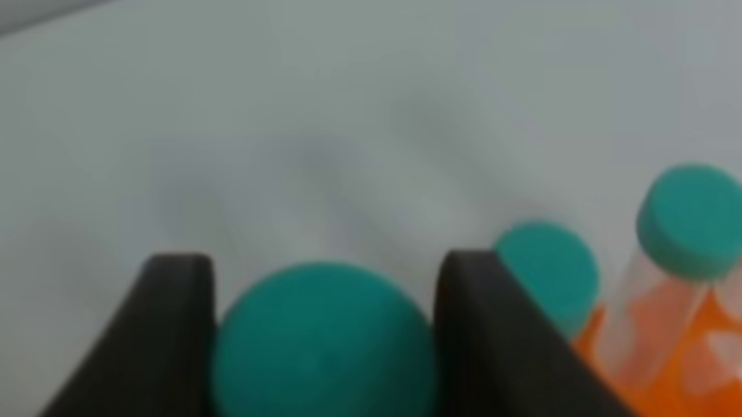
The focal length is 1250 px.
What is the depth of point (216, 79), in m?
0.452
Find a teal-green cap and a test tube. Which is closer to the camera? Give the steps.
Teal-green cap: at (677, 243), depth ~ 26.3 cm
Test tube: at (325, 356), depth ~ 10.3 cm
Depths: 10.3 < 26.3
Closer: test tube
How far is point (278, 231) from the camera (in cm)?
41.0
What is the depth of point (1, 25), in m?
0.473
